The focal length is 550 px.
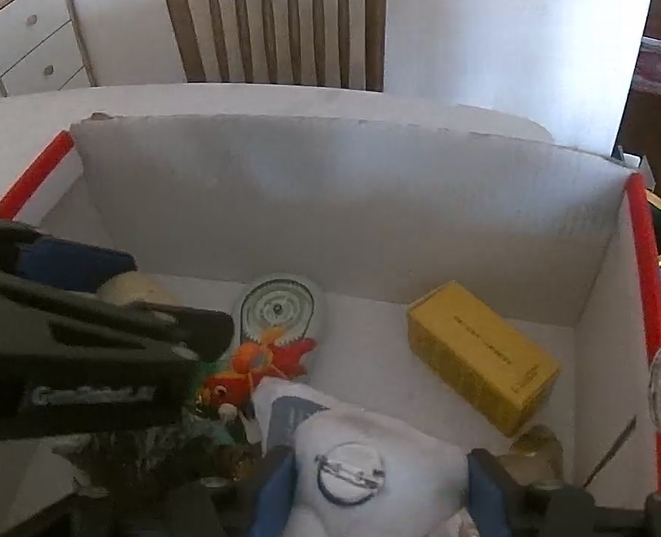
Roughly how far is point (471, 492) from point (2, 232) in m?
0.17

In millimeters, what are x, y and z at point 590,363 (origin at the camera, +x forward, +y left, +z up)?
(229, -118, -42)

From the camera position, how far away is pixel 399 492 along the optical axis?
0.12 m

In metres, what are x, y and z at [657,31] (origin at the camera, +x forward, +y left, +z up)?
(2.205, -1.560, 1.228)

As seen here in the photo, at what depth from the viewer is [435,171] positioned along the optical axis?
0.769ft

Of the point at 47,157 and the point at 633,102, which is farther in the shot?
the point at 633,102

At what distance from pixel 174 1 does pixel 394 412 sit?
1023 mm

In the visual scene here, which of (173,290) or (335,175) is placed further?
(173,290)

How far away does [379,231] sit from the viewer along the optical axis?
10.51 inches

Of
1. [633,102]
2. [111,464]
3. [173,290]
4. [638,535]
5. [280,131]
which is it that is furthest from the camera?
[633,102]

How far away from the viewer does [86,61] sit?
124.6 centimetres

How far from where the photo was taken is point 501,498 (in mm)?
97

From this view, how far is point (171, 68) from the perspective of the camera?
1254 millimetres

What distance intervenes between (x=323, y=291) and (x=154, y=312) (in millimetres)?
137

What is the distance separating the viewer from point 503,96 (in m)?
1.15

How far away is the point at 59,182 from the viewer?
0.846 ft

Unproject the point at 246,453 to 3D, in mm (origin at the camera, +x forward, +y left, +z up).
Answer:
(203, 33, -70)

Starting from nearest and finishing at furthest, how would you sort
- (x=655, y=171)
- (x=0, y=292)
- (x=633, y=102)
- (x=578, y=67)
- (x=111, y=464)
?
(x=0, y=292) → (x=111, y=464) → (x=578, y=67) → (x=655, y=171) → (x=633, y=102)

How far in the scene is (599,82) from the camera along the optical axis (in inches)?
41.40

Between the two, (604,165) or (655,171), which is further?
(655,171)

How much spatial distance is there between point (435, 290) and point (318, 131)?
3.62 inches

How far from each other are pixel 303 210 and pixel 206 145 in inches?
2.24

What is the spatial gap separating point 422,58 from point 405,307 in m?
0.97
